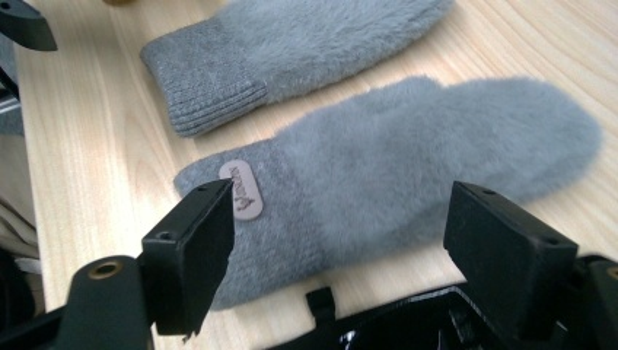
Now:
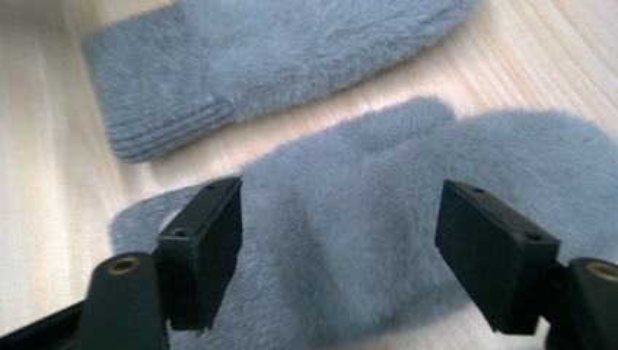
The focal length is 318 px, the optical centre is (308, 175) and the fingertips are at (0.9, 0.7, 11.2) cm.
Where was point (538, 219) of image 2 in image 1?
[513, 149]
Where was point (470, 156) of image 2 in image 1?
[456, 107]
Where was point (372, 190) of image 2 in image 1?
[383, 133]
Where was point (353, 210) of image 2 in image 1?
[371, 148]
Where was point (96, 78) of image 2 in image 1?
[157, 71]
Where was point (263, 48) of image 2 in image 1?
[288, 43]
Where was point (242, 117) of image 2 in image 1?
[273, 98]
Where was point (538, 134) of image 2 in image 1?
[506, 91]
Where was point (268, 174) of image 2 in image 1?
[301, 132]
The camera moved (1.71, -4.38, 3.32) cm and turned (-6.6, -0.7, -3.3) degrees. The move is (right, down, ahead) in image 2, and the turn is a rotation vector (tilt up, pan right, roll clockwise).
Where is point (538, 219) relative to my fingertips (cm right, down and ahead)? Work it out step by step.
Match in image 1: (513, 149)
Lens distortion: small
Without the rotation = (513, 149) rotated by (6.6, 0.7, 3.3) degrees = (524, 124)
Parallax in y = 124 - 219 = -95 px
Pixels from centre = 124 - 175 = -51 px
Depth = (focal length × move down - pixels from centre × move ahead) / parallax = (318 × (-4.38) - (-51) × 3.32) / (-95) = (-1392.84 - (-169.32)) / (-95) = -1223.52 / (-95) = 12.9 cm
Right of the camera = (x - centre x) × depth / focal length = (538 - 308) × 12.9 / 318 = 9.3 cm
Down from the camera = (y - centre y) × depth / focal length = (219 - 175) × 12.9 / 318 = 1.8 cm
From the fingertips = (right, down, depth) - fingertips = (9.3, 1.8, 12.9) - (0.9, 0.7, 11.2) = (8.4, 1.1, 1.7) cm
Would the fingertips close on that exact spot? no
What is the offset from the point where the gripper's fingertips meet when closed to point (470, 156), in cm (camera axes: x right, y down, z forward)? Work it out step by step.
Match in image 1: (456, 107)
Lens distortion: small
Without the rotation = (456, 107) rotated by (6.6, 0.7, 3.3) degrees = (470, 76)
Parallax in y = 76 - 156 = -80 px
Pixels from centre = 76 - 175 = -99 px
Depth = (focal length × move down - pixels from centre × move ahead) / parallax = (318 × (-4.38) - (-99) × 3.32) / (-80) = (-1392.84 - (-328.68)) / (-80) = -1064.16 / (-80) = 13.3 cm
Right of the camera = (x - centre x) × depth / focal length = (470 - 308) × 13.3 / 318 = 6.8 cm
Down from the camera = (y - centre y) × depth / focal length = (156 - 175) × 13.3 / 318 = -0.8 cm
From the fingertips = (right, down, depth) - fingertips = (6.8, -0.8, 13.3) - (0.9, 0.7, 11.2) = (5.9, -1.5, 2.1) cm
Would the fingertips close on that exact spot? no
